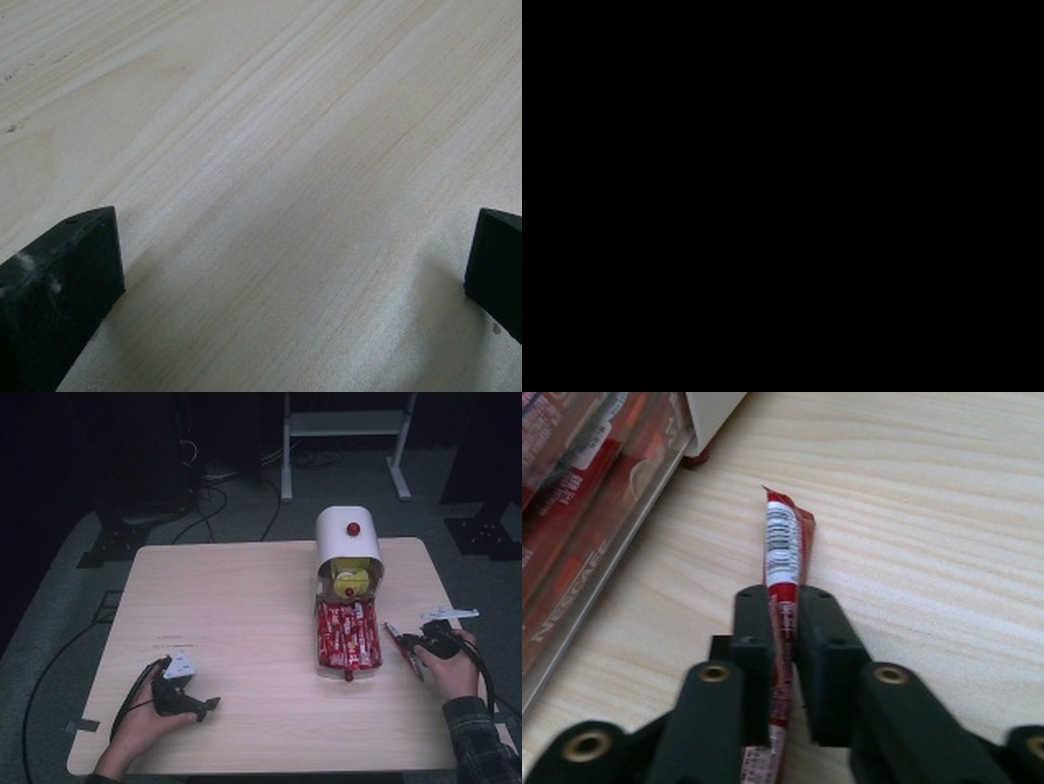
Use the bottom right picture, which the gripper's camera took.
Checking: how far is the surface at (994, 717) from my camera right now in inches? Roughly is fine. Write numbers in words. five inches
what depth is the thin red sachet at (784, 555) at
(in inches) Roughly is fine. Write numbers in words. four inches
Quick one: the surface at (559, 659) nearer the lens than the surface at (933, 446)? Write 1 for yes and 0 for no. 1
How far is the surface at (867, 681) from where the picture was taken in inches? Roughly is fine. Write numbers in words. three inches
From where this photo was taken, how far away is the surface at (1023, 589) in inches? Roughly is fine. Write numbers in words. five inches
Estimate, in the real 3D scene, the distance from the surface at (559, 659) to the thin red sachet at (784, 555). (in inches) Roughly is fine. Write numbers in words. four inches
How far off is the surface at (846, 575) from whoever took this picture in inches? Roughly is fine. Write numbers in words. six inches
